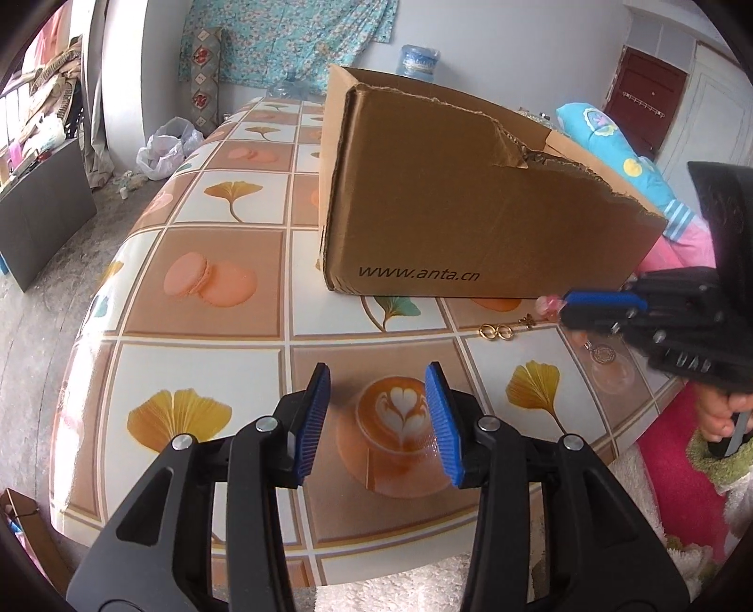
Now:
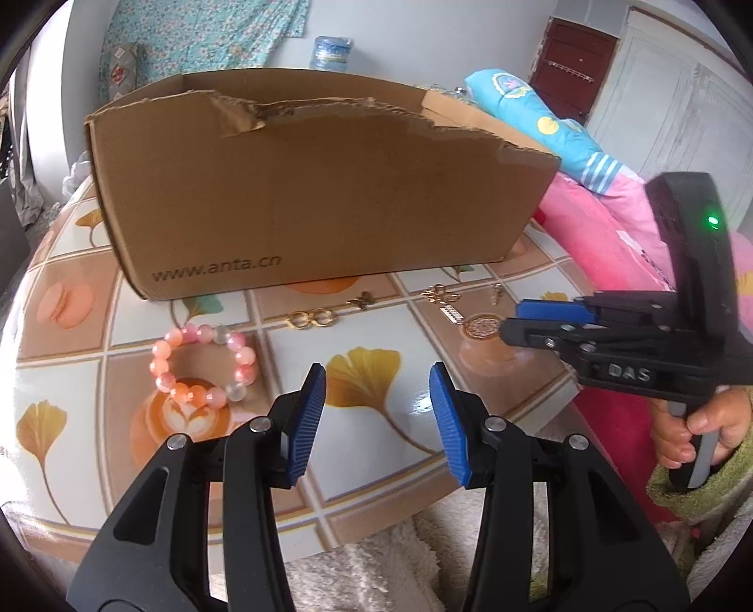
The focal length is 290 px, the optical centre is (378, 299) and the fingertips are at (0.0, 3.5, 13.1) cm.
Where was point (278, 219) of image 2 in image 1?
[495, 243]
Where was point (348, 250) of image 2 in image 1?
[525, 277]
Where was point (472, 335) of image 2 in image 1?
[597, 360]
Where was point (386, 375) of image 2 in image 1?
[552, 386]
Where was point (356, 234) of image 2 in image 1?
[537, 265]
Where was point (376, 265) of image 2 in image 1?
[534, 292]
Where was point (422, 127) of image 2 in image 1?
[605, 192]
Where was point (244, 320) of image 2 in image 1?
[442, 326]
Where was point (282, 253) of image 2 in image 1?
[482, 271]
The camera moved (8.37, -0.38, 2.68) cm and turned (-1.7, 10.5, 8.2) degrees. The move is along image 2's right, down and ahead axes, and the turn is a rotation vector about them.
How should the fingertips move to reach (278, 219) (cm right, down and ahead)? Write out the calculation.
Same point in image 1: (495, 243)
Lens distortion: too large to triangulate
Depth ≈ 13.7 cm
Right of the camera ≈ -5.1 cm
Down from the camera ≈ -4.1 cm
Offset = (right, down, depth) - fingertips = (-5.1, -4.1, 13.7) - (0.0, 3.5, 13.1) = (-5.1, -7.6, 0.6) cm
If I closed now, would that point be between the fingertips? no
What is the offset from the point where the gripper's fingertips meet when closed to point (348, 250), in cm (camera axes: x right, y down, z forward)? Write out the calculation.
Same point in image 1: (525, 277)
Lens distortion: too large to triangulate
Depth ≈ 17.4 cm
Right of the camera = (x - centre x) · depth / focal length = (348 - 378) · 17.4 / 290 = -1.8 cm
Down from the camera = (y - centre y) · depth / focal length = (250 - 299) · 17.4 / 290 = -2.9 cm
Offset = (right, down, depth) - fingertips = (-1.8, -2.9, 17.4) - (0.0, 3.5, 13.1) = (-1.8, -6.4, 4.3) cm
If I closed now, would that point be between the fingertips? no
